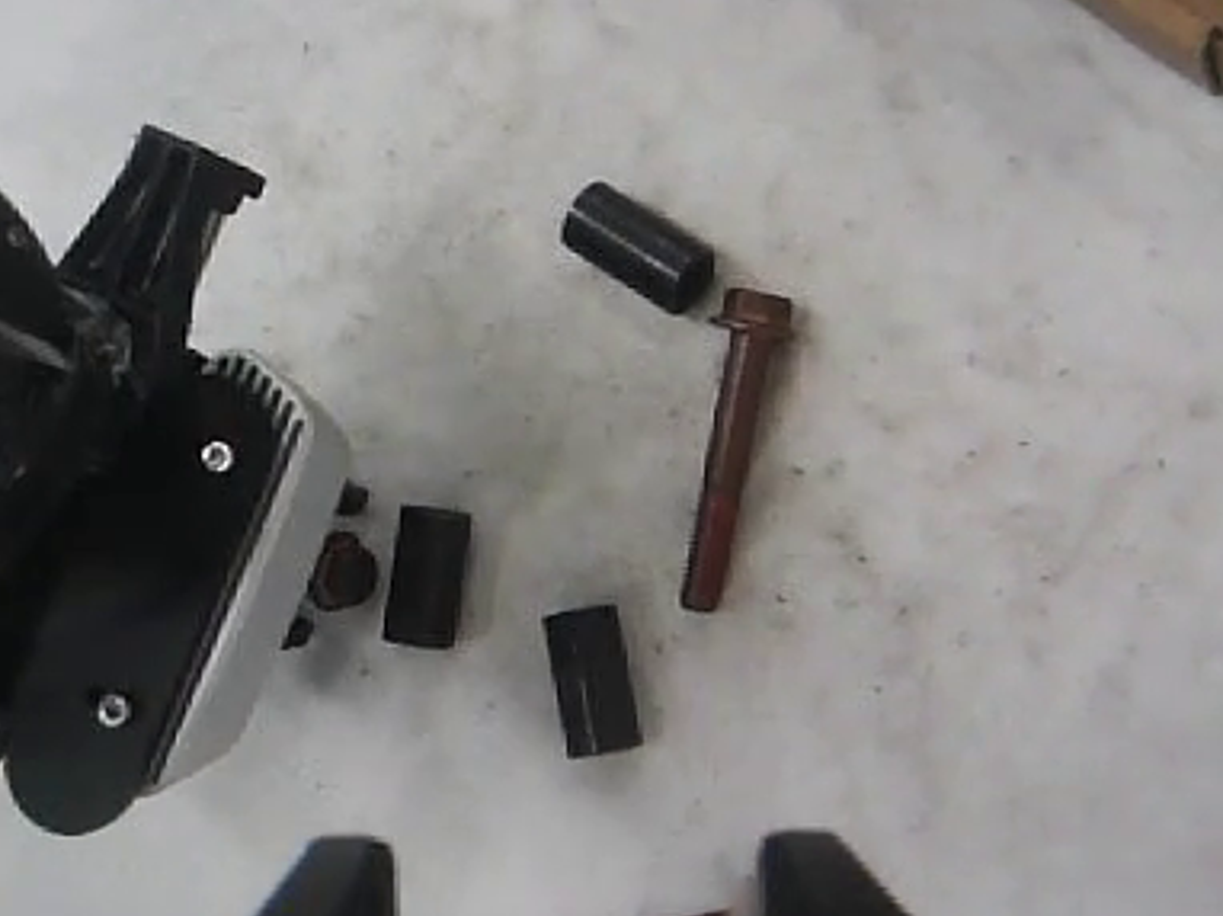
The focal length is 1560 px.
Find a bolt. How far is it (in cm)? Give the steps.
Position in the image: (757, 315)
Edges: (721, 597), (758, 292)
Apparent span = √((758 - 721)² + (597 - 292)²) = 307 px
Actual span ≈ 7.0 cm
Distance = focal length · actual span / apparent span = 1560 · 7.0 / 307 = 35.6 cm
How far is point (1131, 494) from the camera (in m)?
0.327
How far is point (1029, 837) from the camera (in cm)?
33.3
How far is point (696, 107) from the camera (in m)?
0.367
